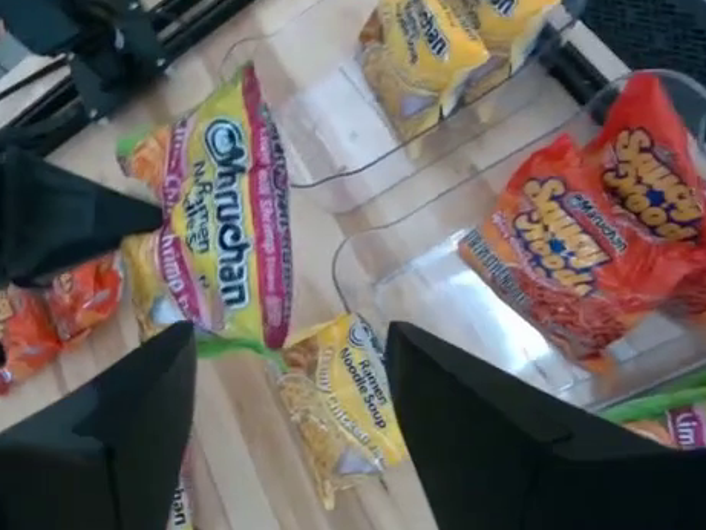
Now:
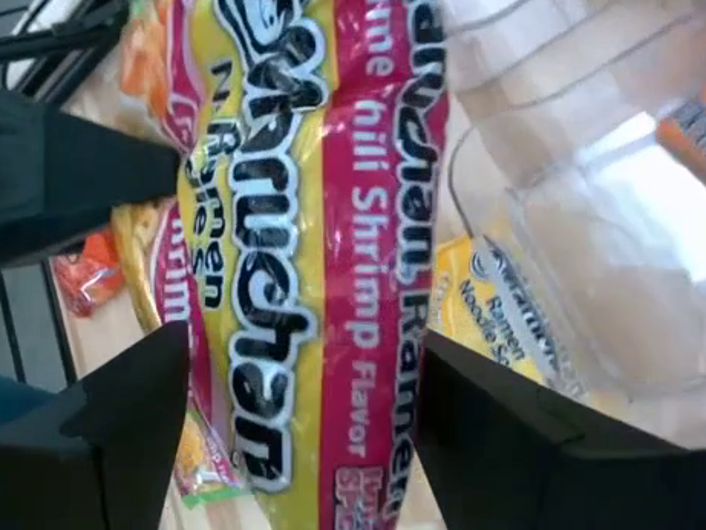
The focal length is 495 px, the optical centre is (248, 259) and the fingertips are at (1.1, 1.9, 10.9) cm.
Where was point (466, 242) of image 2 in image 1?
[345, 319]
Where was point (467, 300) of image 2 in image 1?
[346, 363]
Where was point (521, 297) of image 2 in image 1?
[382, 359]
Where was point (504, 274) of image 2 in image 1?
[371, 343]
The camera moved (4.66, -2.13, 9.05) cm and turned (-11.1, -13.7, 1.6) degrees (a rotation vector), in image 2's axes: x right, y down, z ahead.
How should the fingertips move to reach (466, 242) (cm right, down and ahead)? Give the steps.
Same point in image 1: (345, 319)
Lens distortion: small
With the camera's turn undone = (345, 319) rotated by (11.1, 13.7, -1.6) degrees = (477, 219)
Disparity in y = 219 - 242 = -23 px
Pixels from centre = 219 - 259 = -40 px
Depth = (focal length * move down - pixels from centre * move ahead) / disparity = (495 * (-2.13) - (-40) * 9.05) / (-23) = (-1054.35 - (-362)) / (-23) = -692.35 / (-23) = 30.1 cm
Right of the camera = (x - centre x) * depth / focal length = (466 - 248) * 30.1 / 495 = 13.3 cm
Down from the camera = (y - centre y) * depth / focal length = (242 - 259) * 30.1 / 495 = -1.0 cm
Offset = (right, down, depth) - fingertips = (13.3, -1.0, 30.1) - (1.1, 1.9, 10.9) = (12.2, -2.9, 19.2) cm
Between the fingers? no
